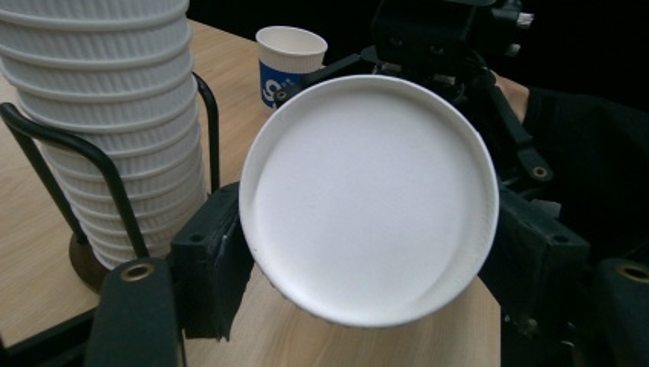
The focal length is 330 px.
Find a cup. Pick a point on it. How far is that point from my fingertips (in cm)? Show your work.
Where the fingertips would meet: at (355, 202), depth ≈ 11.2 cm
Cup: at (280, 64), depth ≈ 36.4 cm
Ahead = object depth − fingertip depth = 36.4 − 11.2 = 25.2 cm
Right of the fingertips ≈ -5.7 cm
Down from the fingertips ≈ -13.6 cm
Distance = √(ahead² + right² + down²) = √(25.2² + (-5.7)² + (-13.6)²) = 29.2 cm
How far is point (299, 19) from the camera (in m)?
0.721
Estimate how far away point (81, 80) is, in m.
0.130
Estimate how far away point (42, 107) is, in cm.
13.9
